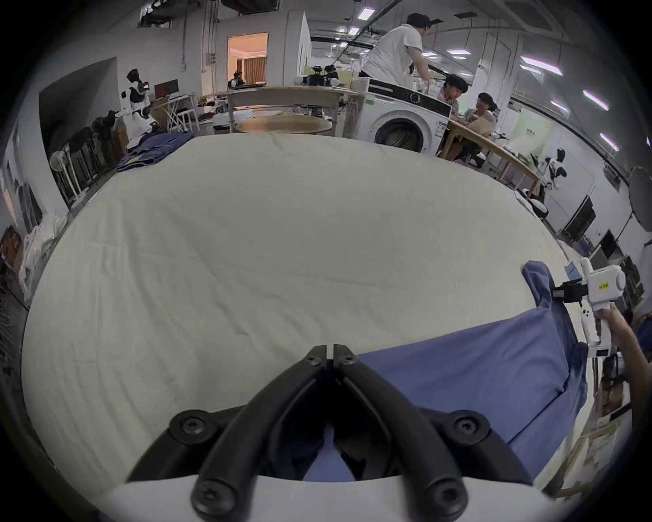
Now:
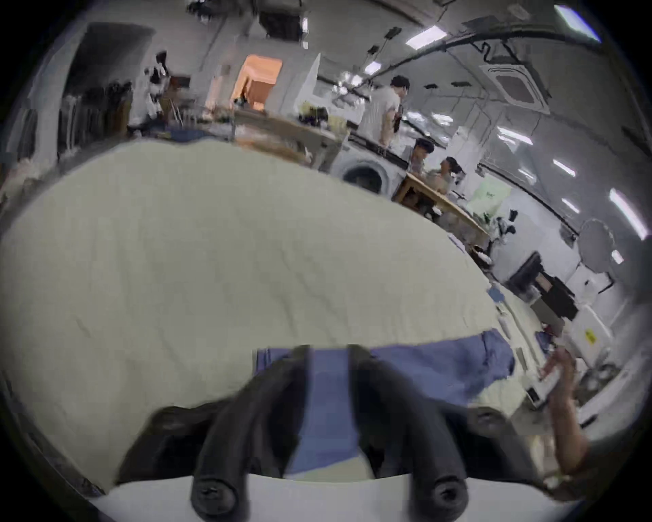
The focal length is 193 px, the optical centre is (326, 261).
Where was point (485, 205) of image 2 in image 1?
[529, 144]
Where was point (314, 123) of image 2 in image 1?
[324, 83]
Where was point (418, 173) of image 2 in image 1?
[456, 117]
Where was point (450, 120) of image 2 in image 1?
[468, 54]
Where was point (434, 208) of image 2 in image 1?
[479, 154]
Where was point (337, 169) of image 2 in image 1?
[366, 128]
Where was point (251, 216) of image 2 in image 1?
[235, 289]
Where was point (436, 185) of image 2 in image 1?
[480, 129]
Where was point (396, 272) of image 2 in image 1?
[490, 317]
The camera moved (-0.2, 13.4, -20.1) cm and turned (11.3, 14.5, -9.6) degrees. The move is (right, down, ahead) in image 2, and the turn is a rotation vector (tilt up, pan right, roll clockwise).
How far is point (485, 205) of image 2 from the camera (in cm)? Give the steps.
Match in image 1: (529, 144)
Lens distortion: too large to triangulate
Depth ≈ 373.6 cm
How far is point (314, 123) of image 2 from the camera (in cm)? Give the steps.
Match in image 1: (324, 83)
Lens distortion: too large to triangulate
Depth ≈ 215.6 cm
